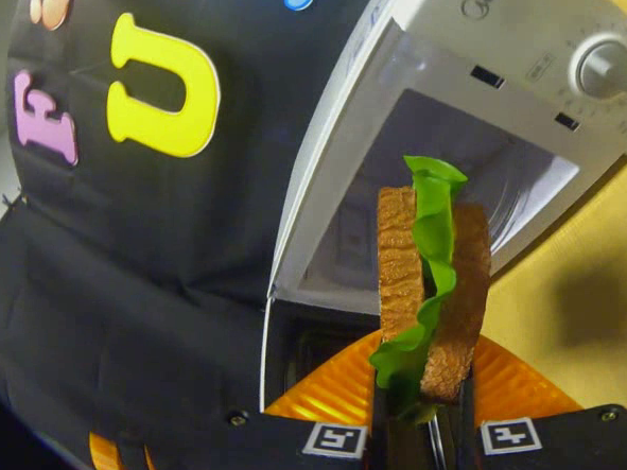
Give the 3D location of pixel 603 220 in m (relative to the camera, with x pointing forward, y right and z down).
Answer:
(0.230, 0.264, -0.007)

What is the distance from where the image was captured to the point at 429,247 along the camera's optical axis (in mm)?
100

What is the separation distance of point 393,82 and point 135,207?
766 millimetres

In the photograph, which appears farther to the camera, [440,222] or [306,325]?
[306,325]

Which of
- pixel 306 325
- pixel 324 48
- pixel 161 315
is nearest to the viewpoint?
pixel 306 325

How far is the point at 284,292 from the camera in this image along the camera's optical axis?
0.392m

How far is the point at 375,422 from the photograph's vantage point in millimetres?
80

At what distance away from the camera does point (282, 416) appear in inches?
3.17

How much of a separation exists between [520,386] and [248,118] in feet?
2.132

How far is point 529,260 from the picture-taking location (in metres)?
0.322

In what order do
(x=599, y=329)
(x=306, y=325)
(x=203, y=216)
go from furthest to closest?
(x=203, y=216) → (x=306, y=325) → (x=599, y=329)

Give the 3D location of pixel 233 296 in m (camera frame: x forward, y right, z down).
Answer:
(0.859, -0.214, 0.181)

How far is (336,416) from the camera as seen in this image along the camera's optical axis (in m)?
0.086

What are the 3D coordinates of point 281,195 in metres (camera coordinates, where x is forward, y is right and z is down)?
(0.729, -0.070, -0.093)

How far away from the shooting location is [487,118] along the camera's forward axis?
187mm

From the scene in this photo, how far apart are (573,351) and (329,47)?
60.5 centimetres

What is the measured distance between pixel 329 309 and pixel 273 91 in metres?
0.443

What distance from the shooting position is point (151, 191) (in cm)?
73.5

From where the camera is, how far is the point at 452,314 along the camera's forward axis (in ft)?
0.334

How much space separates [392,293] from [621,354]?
0.256m

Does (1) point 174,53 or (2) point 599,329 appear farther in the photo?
(1) point 174,53

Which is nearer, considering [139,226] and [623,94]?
[623,94]

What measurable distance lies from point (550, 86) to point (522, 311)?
0.955 feet
